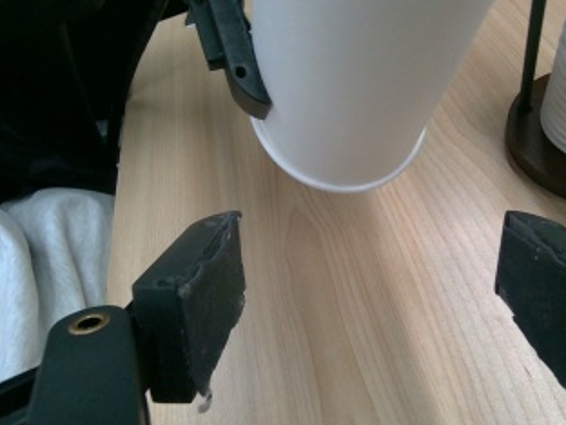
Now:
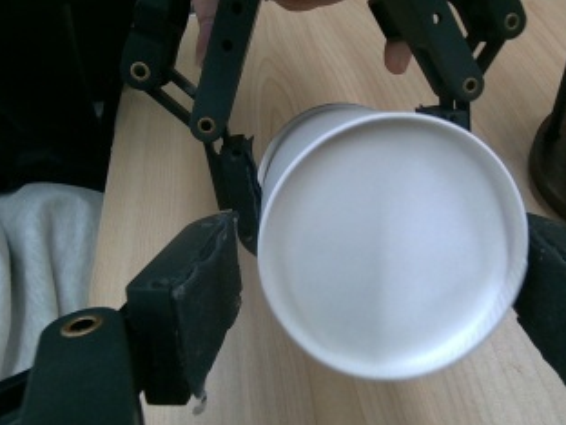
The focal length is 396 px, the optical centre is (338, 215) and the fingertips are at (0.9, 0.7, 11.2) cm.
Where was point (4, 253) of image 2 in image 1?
[26, 246]
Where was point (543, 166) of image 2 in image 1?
[517, 137]
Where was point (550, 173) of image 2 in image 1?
[524, 143]
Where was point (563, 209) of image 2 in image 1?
[536, 175]
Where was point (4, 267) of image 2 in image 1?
[28, 258]
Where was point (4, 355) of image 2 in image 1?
[36, 331]
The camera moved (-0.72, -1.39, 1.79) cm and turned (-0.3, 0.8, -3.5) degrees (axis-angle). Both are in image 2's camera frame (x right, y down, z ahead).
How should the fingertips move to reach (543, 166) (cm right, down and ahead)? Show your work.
In image 1: (517, 137)
Lens distortion: small
With the camera's turn undone = (517, 137) rotated by (0.3, -0.8, 3.5) degrees = (515, 146)
Disparity in x = 515 - 543 = -28 px
Pixels from centre = 515 - 338 = 177 px
Depth = (focal length * move right - pixels from centre * move ahead) / disparity = (396 * (-0.72) - 177 * 1.79) / (-28) = (-285.12 - 316.83) / (-28) = -601.95 / (-28) = 21.5 cm
Right of the camera = (x - centre x) * depth / focal length = (543 - 338) * 21.5 / 396 = 11.1 cm
Down from the camera = (y - centre y) * depth / focal length = (166 - 215) * 21.5 / 396 = -2.7 cm
From the fingertips = (right, down, depth) - fingertips = (11.1, -2.7, 21.5) - (0.9, 0.7, 11.2) = (10.2, -3.4, 10.3) cm
Would closing now pinch that exact spot? no
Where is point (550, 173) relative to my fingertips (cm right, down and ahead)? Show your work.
In image 1: (524, 143)
Lens distortion: small
With the camera's turn undone = (524, 143) rotated by (0.3, -0.8, 3.5) degrees = (522, 153)
Disparity in x = 522 - 550 = -28 px
Pixels from centre = 522 - 338 = 184 px
Depth = (focal length * move right - pixels from centre * move ahead) / disparity = (396 * (-0.72) - 184 * 1.79) / (-28) = (-285.12 - 329.36) / (-28) = -614.48 / (-28) = 21.9 cm
Right of the camera = (x - centre x) * depth / focal length = (550 - 338) * 21.9 / 396 = 11.7 cm
Down from the camera = (y - centre y) * depth / focal length = (173 - 215) * 21.9 / 396 = -2.3 cm
From the fingertips = (right, down, depth) - fingertips = (11.7, -2.3, 21.9) - (0.9, 0.7, 11.2) = (10.8, -3.0, 10.7) cm
Would closing now pinch that exact spot? no
